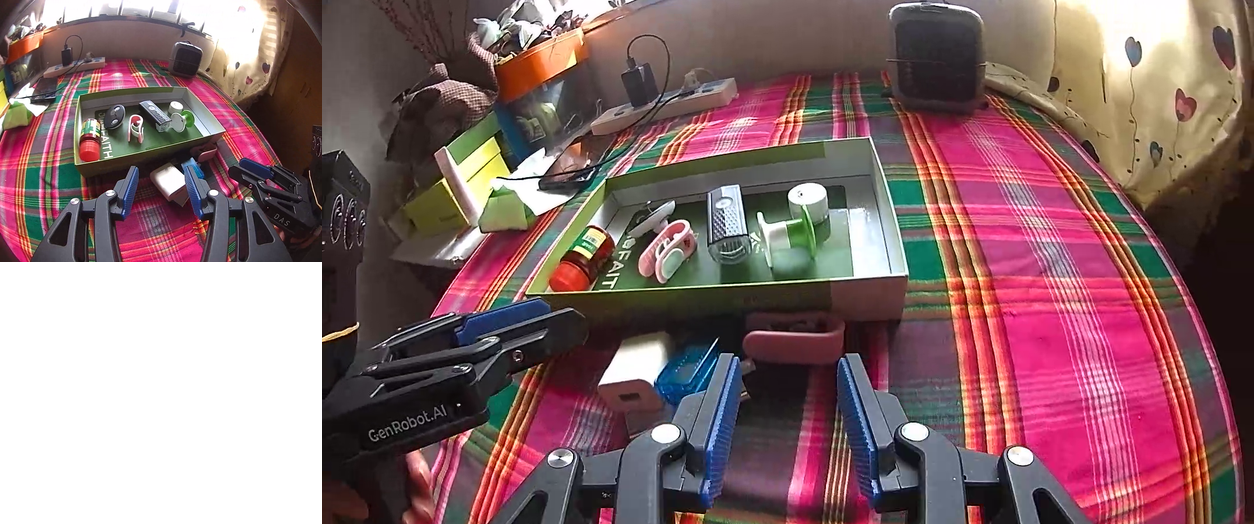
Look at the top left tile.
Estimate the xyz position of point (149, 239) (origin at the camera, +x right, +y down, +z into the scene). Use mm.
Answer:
(-13, 115, 105)

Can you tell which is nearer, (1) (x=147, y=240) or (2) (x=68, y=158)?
(1) (x=147, y=240)

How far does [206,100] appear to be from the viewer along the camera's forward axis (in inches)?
13.49

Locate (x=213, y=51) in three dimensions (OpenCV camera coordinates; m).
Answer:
(0.280, -0.452, 0.498)

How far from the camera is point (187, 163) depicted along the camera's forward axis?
16.0cm

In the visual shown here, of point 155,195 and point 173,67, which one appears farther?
point 173,67

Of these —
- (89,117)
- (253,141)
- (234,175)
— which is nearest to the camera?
(234,175)

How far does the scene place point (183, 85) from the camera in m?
0.37

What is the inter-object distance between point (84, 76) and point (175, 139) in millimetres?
339

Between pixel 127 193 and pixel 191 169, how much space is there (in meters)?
0.06

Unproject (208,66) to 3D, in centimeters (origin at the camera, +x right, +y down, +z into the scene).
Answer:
(26.4, -38.9, 57.1)

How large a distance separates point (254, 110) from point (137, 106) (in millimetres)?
983

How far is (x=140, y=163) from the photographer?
15.6cm

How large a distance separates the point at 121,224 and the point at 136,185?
0.201 feet

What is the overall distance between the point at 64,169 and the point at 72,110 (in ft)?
0.41

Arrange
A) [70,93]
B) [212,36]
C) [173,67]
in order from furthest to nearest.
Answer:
1. [212,36]
2. [173,67]
3. [70,93]

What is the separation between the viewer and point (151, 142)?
19.4cm

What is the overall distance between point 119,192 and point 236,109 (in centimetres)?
42.5

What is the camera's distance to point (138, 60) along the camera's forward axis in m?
0.48

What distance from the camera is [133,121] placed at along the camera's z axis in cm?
19.4

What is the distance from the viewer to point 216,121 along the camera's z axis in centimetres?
22.1

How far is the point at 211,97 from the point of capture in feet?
1.20

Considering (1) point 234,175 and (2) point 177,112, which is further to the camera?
(2) point 177,112
